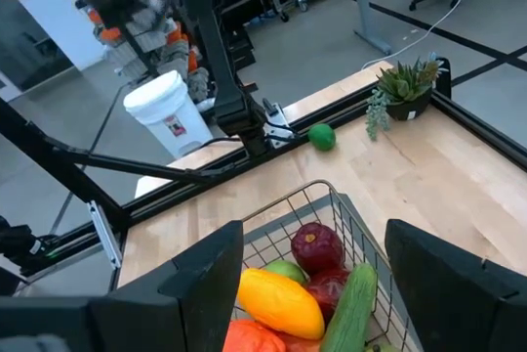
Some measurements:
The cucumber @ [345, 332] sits 243 millimetres from the gripper's fingertips.
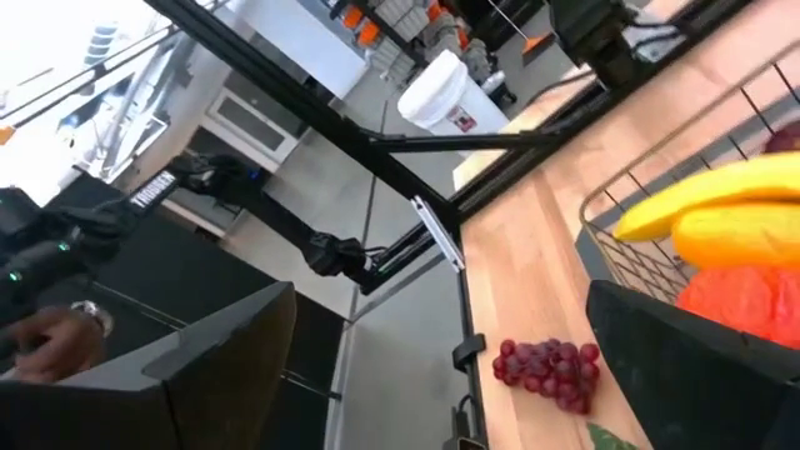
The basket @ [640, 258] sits 424 millimetres from the gripper's fingertips.
